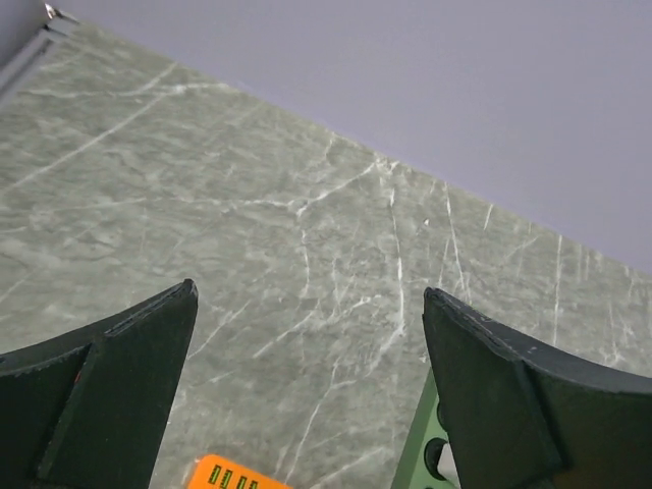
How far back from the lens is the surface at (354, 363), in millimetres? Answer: Close to 421 millimetres.
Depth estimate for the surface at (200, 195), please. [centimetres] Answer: Somewhere near 44.0 centimetres.
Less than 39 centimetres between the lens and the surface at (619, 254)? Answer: No
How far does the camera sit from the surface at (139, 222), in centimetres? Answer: Close to 39.8 centimetres.
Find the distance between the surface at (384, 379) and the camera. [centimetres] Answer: It's about 42.6 centimetres away.
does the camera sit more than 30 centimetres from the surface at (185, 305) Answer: No
